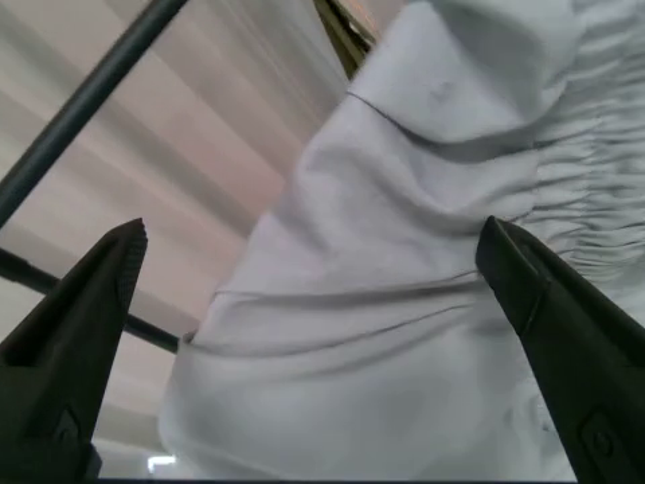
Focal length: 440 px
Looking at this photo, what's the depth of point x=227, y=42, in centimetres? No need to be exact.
116cm
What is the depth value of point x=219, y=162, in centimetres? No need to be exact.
130cm
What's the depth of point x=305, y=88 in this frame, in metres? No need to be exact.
1.35m
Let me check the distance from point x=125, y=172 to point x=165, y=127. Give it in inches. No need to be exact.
7in
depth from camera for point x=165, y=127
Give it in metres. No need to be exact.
1.15m
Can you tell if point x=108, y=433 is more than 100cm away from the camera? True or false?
True
